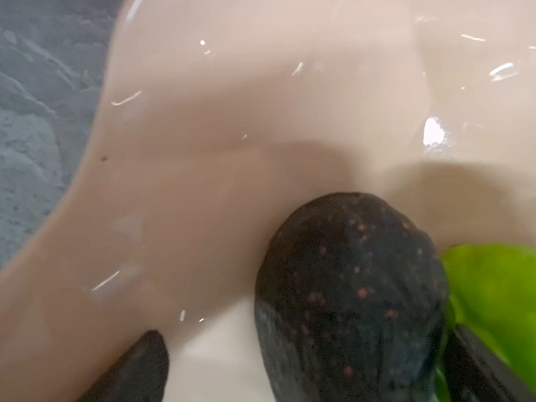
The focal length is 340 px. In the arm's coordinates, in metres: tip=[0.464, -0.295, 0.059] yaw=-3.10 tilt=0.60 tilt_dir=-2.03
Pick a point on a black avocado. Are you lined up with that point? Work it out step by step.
Black avocado: pixel (349, 314)
Where the gripper would land if lowered vertically: (302, 349)
Error right in the picture ~ 0.006 m
Error up in the picture ~ 0.016 m
Picture right, in the arm's axes = (cos(yaw), sin(yaw)) = (cos(-3.10), sin(-3.10)) = (-0.999, -0.042)
Picture up, in the arm's axes = (-sin(yaw), cos(yaw)) = (0.042, -0.999)
Move = error right * picture right + error up * picture up = 0.006 * (-0.999, -0.042) + 0.016 * (0.042, -0.999) = (-0.005, -0.016) m
Target = tip + move = (0.464, -0.295) + (-0.005, -0.016) = (0.459, -0.311) m
Distance to move = sqrt((-0.005)**2 + (-0.016)**2) = 0.017 m
Lined up (within 0.02 m)? 0.017 < 0.02, so yes
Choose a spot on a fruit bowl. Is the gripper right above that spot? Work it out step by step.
Fruit bowl: pixel (250, 53)
Where the gripper would land if lowered vertically: (302, 349)
Error right in the picture ~ -0.017 m
Error up in the picture ~ 0.073 m
Picture right, in the arm's axes = (cos(yaw), sin(yaw)) = (cos(-3.10), sin(-3.10)) = (-0.999, -0.042)
Picture up, in the arm's axes = (-sin(yaw), cos(yaw)) = (0.042, -0.999)
Move = error right * picture right + error up * picture up = -0.017 * (-0.999, -0.042) + 0.073 * (0.042, -0.999) = (0.020, -0.072) m
Target = tip + move = (0.464, -0.295) + (0.020, -0.072) = (0.484, -0.367) m
Distance to move = sqrt(0.020**2 + (-0.072)**2) = 0.075 m
Lined up (within 0.02 m)? 0.075 >= 0.02, so no
